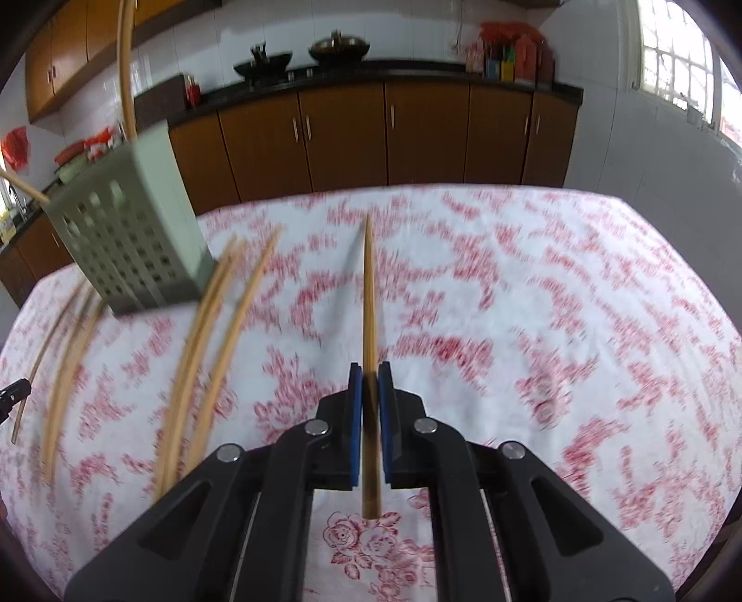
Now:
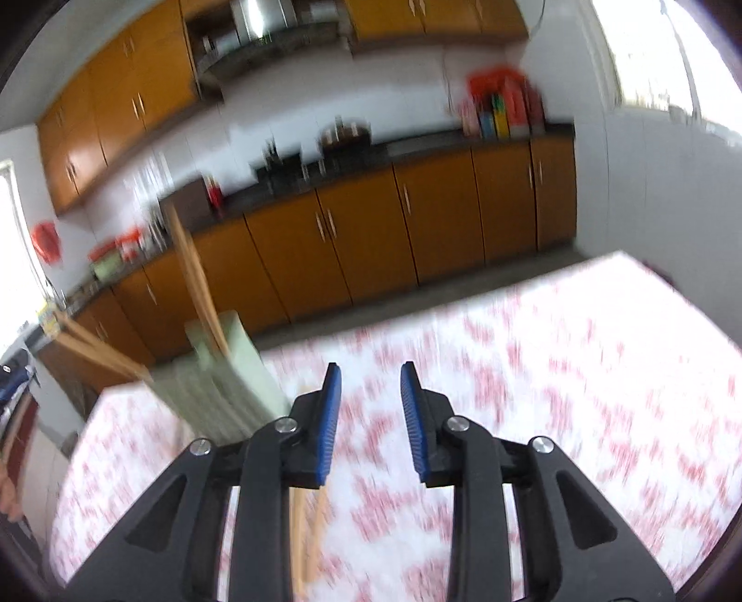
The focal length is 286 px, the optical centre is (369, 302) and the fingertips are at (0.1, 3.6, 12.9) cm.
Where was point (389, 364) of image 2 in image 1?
[345, 221]
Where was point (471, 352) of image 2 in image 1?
[450, 222]
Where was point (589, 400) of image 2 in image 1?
[599, 307]
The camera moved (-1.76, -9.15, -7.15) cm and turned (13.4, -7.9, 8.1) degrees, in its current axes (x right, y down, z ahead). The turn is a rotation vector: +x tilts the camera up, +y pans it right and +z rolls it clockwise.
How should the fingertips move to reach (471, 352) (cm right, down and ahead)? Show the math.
Match in image 1: (450, 222)
Lens distortion: too large to triangulate
Depth ≈ 33.7 cm
Right of the camera ≈ 12.7 cm
Down from the camera ≈ 6.3 cm
Offset = (right, down, depth) - fingertips = (12.7, 6.3, 33.7) - (0.1, 3.6, 12.9) = (12.6, 2.7, 20.8) cm
Would closing now pinch that exact spot? no
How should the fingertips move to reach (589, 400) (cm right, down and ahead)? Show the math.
Match in image 1: (599, 307)
Lens distortion: too large to triangulate
Depth ≈ 22.1 cm
Right of the camera ≈ 23.2 cm
Down from the camera ≈ 10.4 cm
Offset = (right, down, depth) - fingertips = (23.2, 10.4, 22.1) - (0.1, 3.6, 12.9) = (23.1, 6.8, 9.2) cm
Would closing now pinch that exact spot? no
